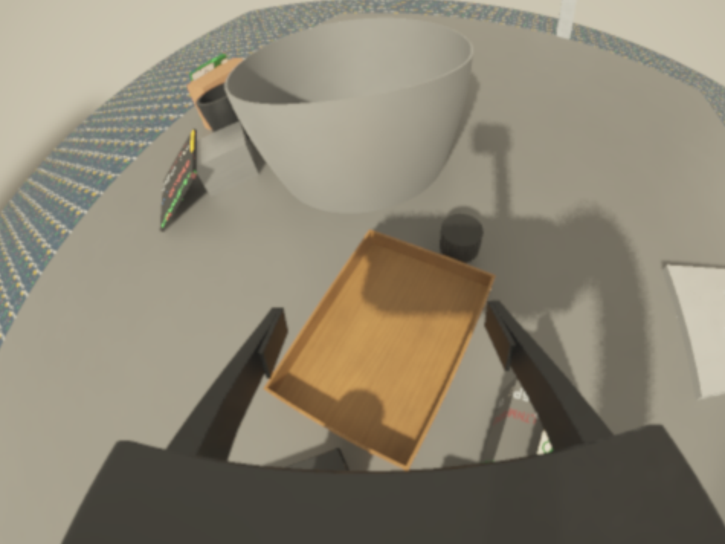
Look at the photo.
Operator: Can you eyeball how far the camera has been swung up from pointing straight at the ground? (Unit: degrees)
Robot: 34
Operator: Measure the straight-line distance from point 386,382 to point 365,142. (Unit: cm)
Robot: 17.6
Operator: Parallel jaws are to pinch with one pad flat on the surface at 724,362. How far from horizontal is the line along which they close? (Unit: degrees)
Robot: 90
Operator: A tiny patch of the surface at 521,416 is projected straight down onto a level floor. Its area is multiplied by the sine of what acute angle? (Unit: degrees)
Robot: 90
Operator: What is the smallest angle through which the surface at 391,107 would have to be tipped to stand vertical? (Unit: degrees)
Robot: 3
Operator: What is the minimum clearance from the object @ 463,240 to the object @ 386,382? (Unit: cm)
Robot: 0.9
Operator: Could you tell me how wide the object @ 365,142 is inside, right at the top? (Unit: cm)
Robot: 23.4
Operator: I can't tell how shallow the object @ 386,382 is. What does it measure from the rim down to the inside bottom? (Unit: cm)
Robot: 1.6
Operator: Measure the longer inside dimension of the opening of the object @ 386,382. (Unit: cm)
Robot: 15.4
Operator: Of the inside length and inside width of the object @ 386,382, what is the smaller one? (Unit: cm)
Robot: 11.0
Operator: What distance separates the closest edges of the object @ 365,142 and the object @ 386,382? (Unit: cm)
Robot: 3.3
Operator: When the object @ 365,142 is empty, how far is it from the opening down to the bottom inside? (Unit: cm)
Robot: 13.2
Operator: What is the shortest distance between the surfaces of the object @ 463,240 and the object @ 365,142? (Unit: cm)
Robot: 5.0
